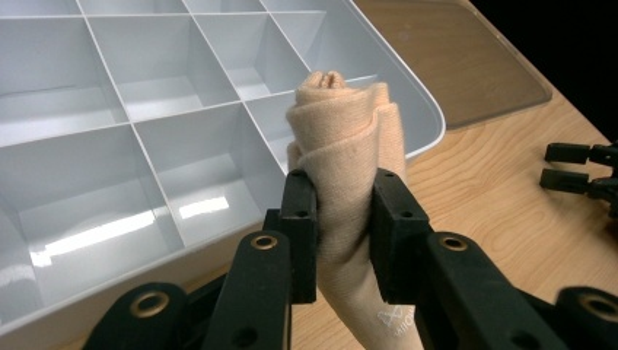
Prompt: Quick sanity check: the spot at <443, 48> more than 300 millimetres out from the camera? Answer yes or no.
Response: Yes

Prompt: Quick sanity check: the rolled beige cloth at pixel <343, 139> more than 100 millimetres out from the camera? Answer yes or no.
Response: No

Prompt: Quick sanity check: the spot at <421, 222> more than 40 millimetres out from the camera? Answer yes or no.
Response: Yes

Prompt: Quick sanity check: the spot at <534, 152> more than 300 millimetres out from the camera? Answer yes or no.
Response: Yes

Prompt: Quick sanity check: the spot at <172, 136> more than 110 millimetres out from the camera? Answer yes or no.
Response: Yes

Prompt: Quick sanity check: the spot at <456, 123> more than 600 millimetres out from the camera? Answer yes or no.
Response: No

